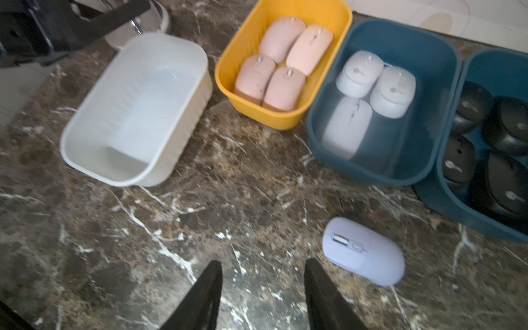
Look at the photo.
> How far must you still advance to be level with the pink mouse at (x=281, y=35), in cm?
35.3
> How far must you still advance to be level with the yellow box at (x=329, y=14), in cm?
35.8
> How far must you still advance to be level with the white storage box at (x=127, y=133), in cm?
27.0
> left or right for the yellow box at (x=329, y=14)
right
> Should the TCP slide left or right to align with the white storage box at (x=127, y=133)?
left
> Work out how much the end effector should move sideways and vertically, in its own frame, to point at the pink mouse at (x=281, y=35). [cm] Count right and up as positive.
[+3.2, +13.6]
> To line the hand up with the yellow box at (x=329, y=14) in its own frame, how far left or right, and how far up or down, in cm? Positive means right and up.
[+11.9, +16.6]
